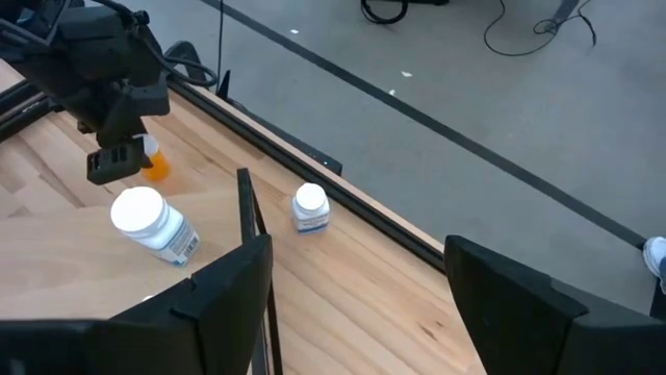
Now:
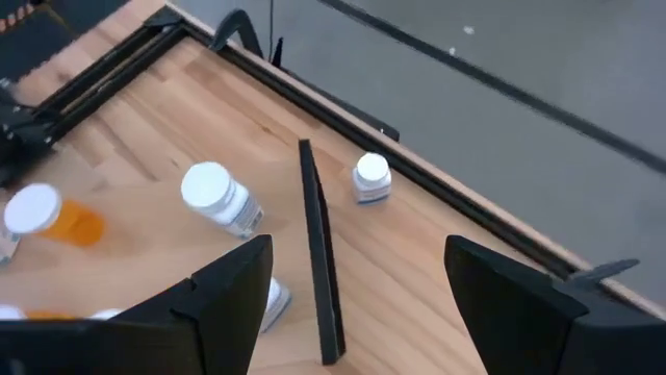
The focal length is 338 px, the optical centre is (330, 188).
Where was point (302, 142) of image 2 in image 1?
[240, 169]
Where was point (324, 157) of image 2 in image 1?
[265, 187]
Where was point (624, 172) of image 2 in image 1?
[540, 205]
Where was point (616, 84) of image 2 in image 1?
[530, 129]
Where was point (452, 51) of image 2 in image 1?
[392, 93]
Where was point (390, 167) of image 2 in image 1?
[329, 197]
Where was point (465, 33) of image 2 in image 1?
[404, 77]
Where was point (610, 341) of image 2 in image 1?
on the gripper
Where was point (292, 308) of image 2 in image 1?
hidden
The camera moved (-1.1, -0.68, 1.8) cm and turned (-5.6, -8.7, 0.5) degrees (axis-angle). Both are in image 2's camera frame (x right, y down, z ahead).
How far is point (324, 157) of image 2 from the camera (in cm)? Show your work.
In image 1: (265, 187)
Lens distortion: small
Without the rotation = (265, 187) rotated by (5.6, 8.7, -0.5) degrees = (317, 154)
Shift in x = 317 - 324 = -7 px, too small to triangulate
Depth by eye ≈ 52.9 cm
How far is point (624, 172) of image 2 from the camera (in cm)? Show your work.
In image 1: (540, 205)
Lens distortion: small
Without the rotation = (540, 205) rotated by (5.6, 8.7, -0.5) degrees = (619, 170)
Shift in x = 619 - 624 = -5 px, too small to triangulate
Depth by eye ≈ 134.5 cm
